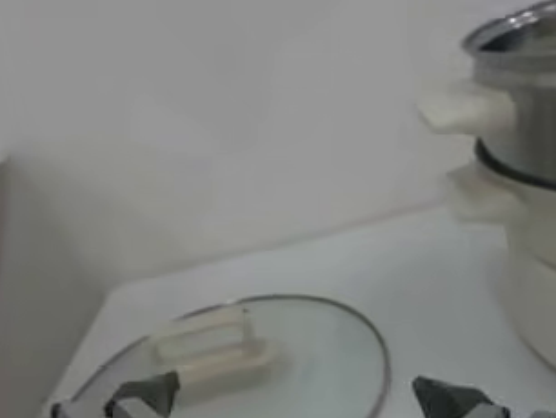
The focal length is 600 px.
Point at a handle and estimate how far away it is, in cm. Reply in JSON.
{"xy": [464, 109], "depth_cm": 34.3}
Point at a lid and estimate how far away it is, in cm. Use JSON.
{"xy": [278, 358], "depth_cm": 50.7}
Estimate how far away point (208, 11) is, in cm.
64.1
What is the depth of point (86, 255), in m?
0.755
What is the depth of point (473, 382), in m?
0.421
